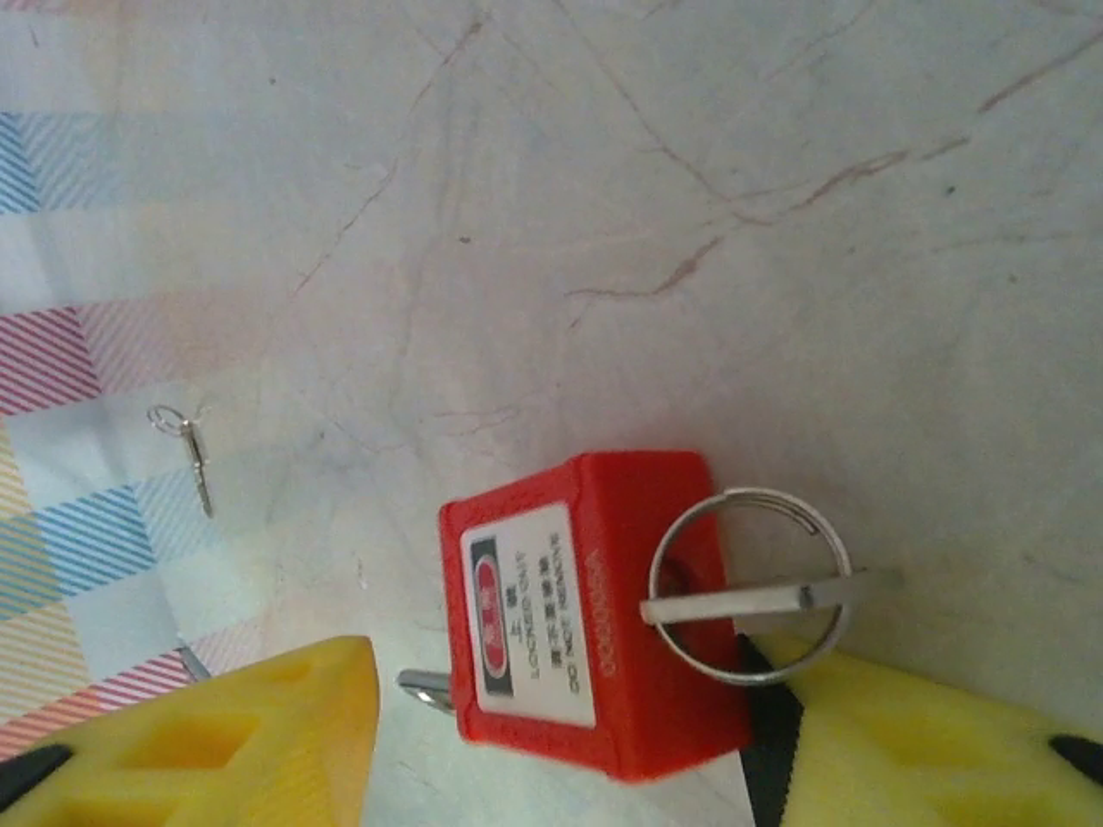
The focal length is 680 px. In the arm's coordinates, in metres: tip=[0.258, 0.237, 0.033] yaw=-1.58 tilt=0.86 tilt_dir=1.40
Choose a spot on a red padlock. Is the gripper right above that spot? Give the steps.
Red padlock: at (597, 617)
Going straight down, the gripper lands at: (554, 671)
Gap right in the picture ≈ 0.010 m
Gap up in the picture ≈ 0.015 m
Picture right, in the arm's axes = (cos(yaw), sin(yaw)) = (cos(-1.58), sin(-1.58)) = (-0.009, -1.000)
Picture up, in the arm's axes = (-sin(yaw), cos(yaw)) = (1.000, -0.009)
Move = gap right * picture right + gap up * picture up = 0.010 * (-0.009, -1.000) + 0.015 * (1.000, -0.009) = (0.015, -0.010) m
New position = tip + move = (0.258, 0.237) + (0.015, -0.010) = (0.273, 0.227) m
Distance to move = sqrt(0.015^2 + (-0.010)^2) = 0.018 m
Lined up (within 0.02 m)? 0.018 < 0.02, so yes
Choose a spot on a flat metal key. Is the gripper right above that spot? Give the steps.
Flat metal key: at (759, 602)
Going straight down, the gripper lands at: (554, 671)
Gap right in the picture ≈ 0.026 m
Gap up in the picture ≈ 0.022 m
Picture right, in the arm's axes = (cos(yaw), sin(yaw)) = (cos(-1.58), sin(-1.58)) = (-0.009, -1.000)
Picture up, in the arm's axes = (-sin(yaw), cos(yaw)) = (1.000, -0.009)
Move = gap right * picture right + gap up * picture up = 0.026 * (-0.009, -1.000) + 0.022 * (1.000, -0.009) = (0.022, -0.026) m
New position = tip + move = (0.258, 0.237) + (0.022, -0.026) = (0.280, 0.211) m
Distance to move = sqrt(0.022^2 + (-0.026)^2) = 0.034 m
Lined up (within 0.02 m)? 0.034 >= 0.02, so no
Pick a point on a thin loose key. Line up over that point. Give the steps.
Thin loose key: at (195, 453)
Going straight down, the gripper lands at: (554, 671)
Gap right in the picture ≈ -0.304 m
Gap up in the picture ≈ -0.066 m (measured parallel to the ground, though from here the point appears above the landing spot)
Picture right, in the arm's axes = (cos(yaw), sin(yaw)) = (cos(-1.58), sin(-1.58)) = (-0.009, -1.000)
Picture up, in the arm's axes = (-sin(yaw), cos(yaw)) = (1.000, -0.009)
Move = gap right * picture right + gap up * picture up = -0.304 * (-0.009, -1.000) + (-0.066) * (1.000, -0.009) = (-0.063, 0.305) m
New position = tip + move = (0.258, 0.237) + (-0.063, 0.305) = (0.195, 0.542) m
Distance to move = sqrt((-0.063)^2 + 0.305^2) = 0.311 m
Already lined up (within 0.02 m)? 0.311 >= 0.02, so no
